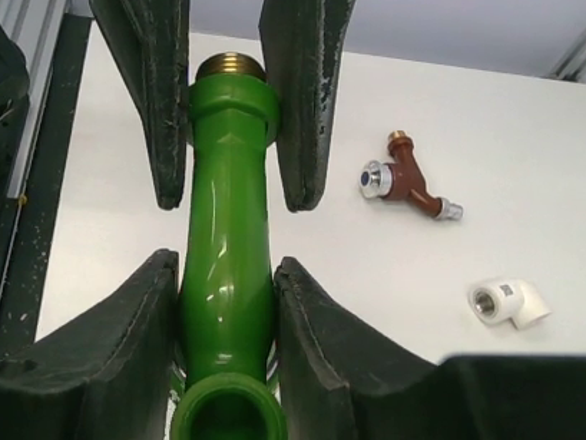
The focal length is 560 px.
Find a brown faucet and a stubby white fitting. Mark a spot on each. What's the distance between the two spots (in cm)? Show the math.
Brown faucet: at (416, 179), depth ≈ 56.6 cm
Stubby white fitting: at (506, 301), depth ≈ 49.0 cm
Difference in the image plane ≈ 12.3 cm
Depth difference = 56.6 - 49.0 = 7.6 cm
Total distance = √(difference in the image plane² + depth difference²) = √(12.3² + 7.6²) = 14.5 cm
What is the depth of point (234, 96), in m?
0.139
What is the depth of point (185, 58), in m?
0.132
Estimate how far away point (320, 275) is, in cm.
50.9
